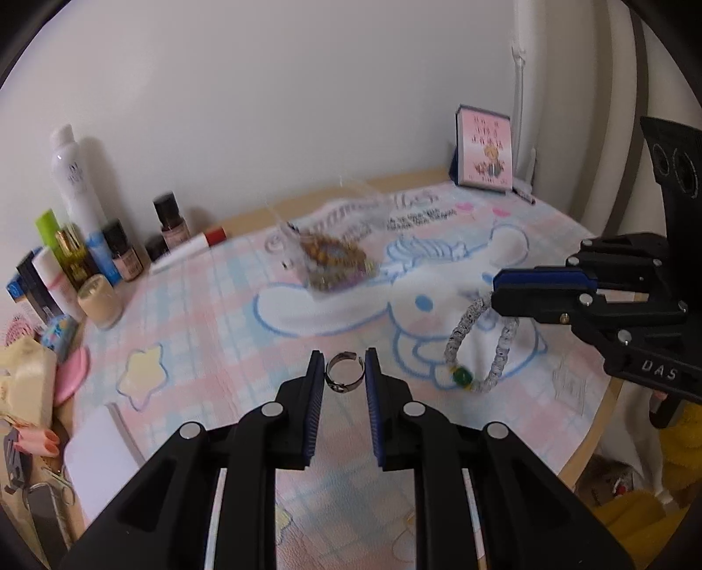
Am I right that pixel (216, 105) is closer to the camera than pixel (475, 147), or not?
yes
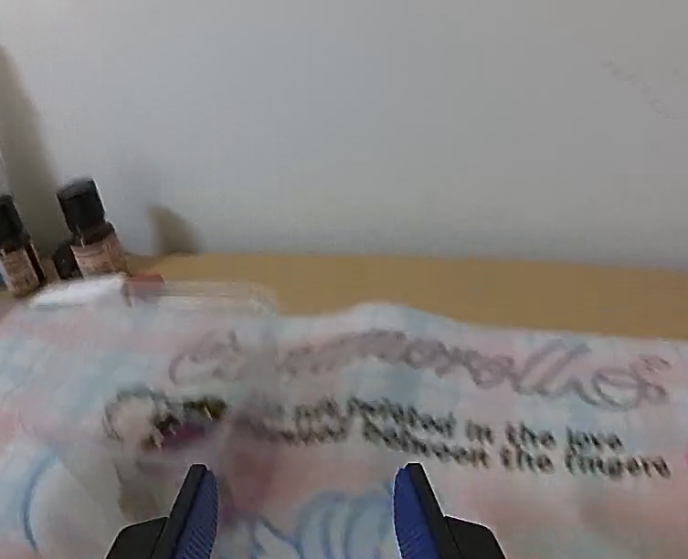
Am I right that pixel (661, 383) is closer to the camera than pixel (188, 156), or not?
yes
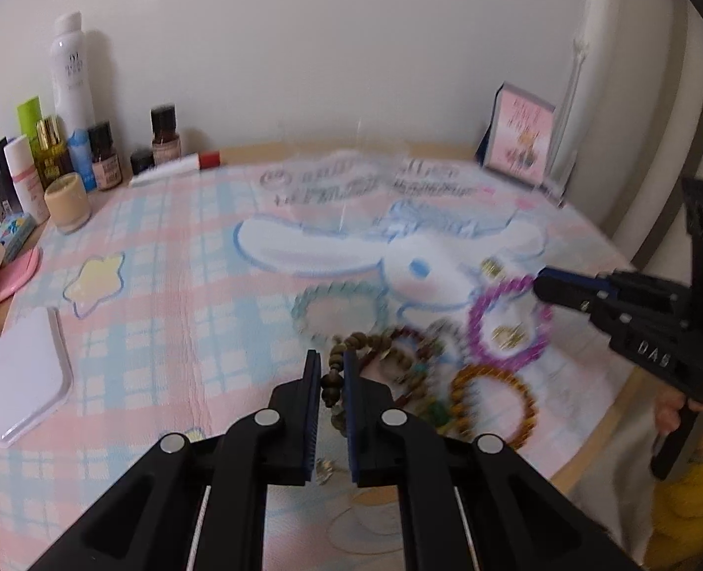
Am I right that pixel (277, 143) is closer to the camera than pixel (77, 226), or not?
no
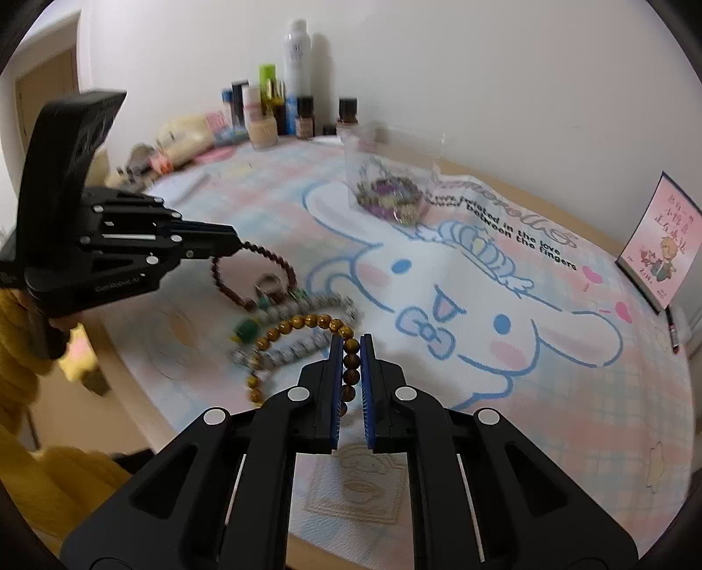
Am I right that pixel (300, 124) is closer to the camera than pixel (357, 204), or not?
no
